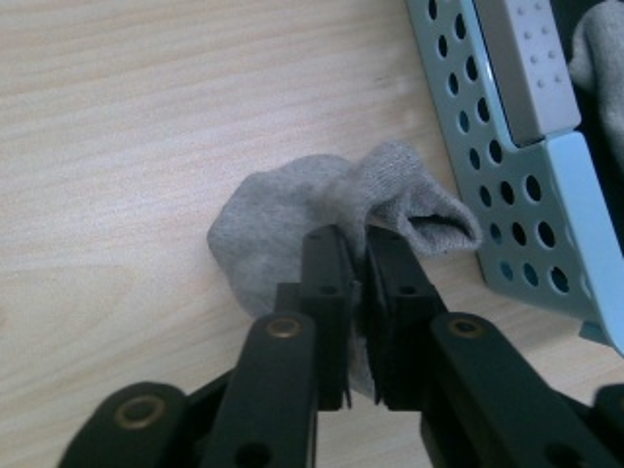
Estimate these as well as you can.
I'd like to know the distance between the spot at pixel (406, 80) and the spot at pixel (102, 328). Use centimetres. Just about 16.1 centimetres.
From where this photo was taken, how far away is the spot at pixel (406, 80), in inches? Estimated at 7.2 inches.
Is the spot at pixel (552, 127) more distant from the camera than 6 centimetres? Yes.
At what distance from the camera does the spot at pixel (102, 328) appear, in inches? Looks like 6.5 inches.
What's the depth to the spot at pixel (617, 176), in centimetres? Close to 18.1 centimetres.
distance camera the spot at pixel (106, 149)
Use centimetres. The depth is 16.5 centimetres.
